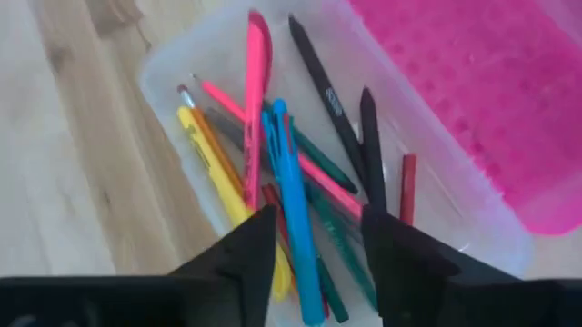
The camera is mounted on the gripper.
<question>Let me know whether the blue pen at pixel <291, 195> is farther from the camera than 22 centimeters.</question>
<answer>no</answer>
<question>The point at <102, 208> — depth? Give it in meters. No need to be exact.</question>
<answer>0.21 meters</answer>
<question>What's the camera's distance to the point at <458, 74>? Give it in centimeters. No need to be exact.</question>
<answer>20 centimeters</answer>
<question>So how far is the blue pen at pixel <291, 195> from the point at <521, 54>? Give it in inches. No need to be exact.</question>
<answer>7 inches</answer>
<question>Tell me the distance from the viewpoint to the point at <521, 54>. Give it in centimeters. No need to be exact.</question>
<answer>20 centimeters</answer>
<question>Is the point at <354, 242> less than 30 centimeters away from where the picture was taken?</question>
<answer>yes</answer>
